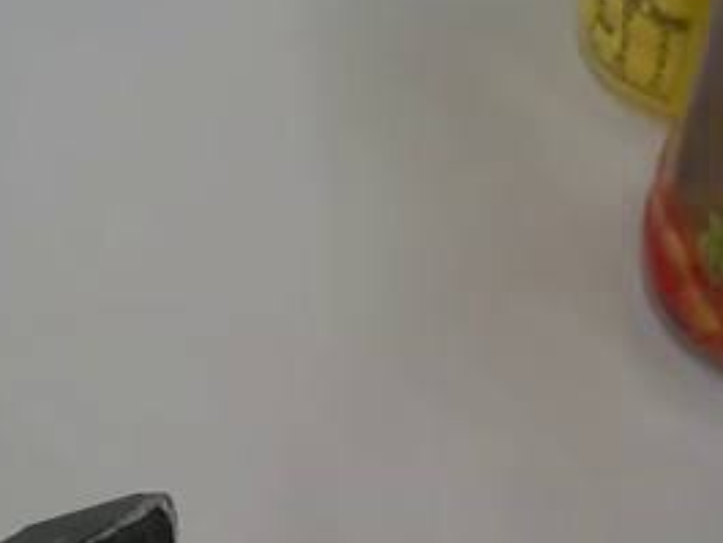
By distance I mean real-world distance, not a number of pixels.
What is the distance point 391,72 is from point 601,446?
4.34 inches

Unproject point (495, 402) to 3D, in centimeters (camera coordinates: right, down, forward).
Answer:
(2.6, 2.6, 20.6)

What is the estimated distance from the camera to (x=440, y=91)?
260 millimetres

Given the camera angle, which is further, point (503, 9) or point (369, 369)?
point (503, 9)

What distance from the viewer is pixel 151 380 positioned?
217mm

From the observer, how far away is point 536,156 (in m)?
0.24

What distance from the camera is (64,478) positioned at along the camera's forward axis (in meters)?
0.20

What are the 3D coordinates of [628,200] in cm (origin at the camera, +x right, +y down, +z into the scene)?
(5.9, -1.5, 23.5)

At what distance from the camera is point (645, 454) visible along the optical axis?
19.6 cm

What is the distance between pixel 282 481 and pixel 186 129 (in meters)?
0.10

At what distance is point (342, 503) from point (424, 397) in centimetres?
2.7

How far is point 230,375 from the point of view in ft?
0.71

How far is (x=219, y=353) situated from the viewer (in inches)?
8.63

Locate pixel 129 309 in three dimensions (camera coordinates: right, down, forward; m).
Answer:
(-0.047, 0.009, 0.228)

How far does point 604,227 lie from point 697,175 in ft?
0.16

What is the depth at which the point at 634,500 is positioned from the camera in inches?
7.50

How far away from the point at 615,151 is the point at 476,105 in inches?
1.36

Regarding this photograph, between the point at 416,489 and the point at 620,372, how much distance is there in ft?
0.15

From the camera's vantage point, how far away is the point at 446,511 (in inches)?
7.61
